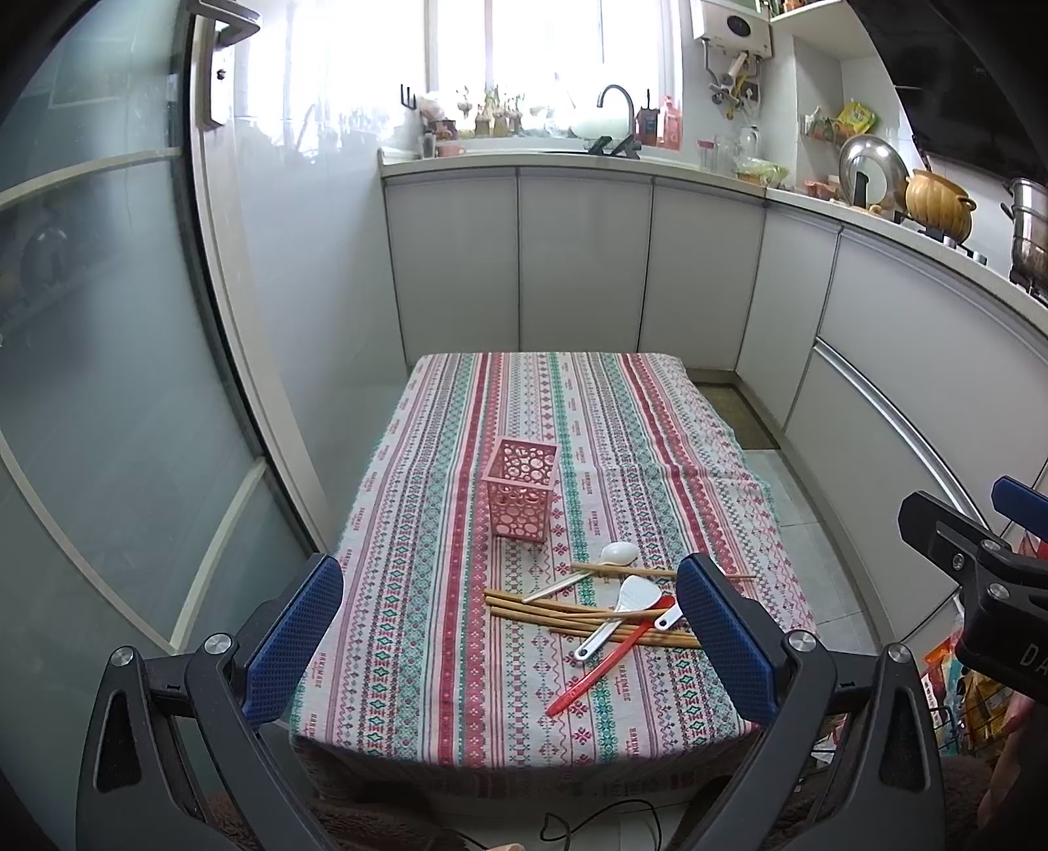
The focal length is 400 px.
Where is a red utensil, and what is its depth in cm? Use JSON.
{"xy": [620, 651], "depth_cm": 36.0}
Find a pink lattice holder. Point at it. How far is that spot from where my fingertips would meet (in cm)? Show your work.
Where the fingertips would meet: pixel (511, 546), depth: about 13.1 cm
Pink lattice holder: pixel (522, 468), depth: about 50.4 cm
Ahead = object depth - fingertip depth = 50.4 - 13.1 = 37.3 cm
Right of the fingertips: about 1.3 cm
Down from the fingertips: about -0.2 cm
Distance = sqrt(ahead^2 + right^2 + down^2) = sqrt(37.3^2 + 1.3^2 + (-0.2)^2) = 37.3 cm
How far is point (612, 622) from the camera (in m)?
0.386
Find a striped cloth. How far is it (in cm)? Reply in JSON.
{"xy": [434, 692], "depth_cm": 33.2}
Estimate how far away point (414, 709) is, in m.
0.317
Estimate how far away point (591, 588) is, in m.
0.433
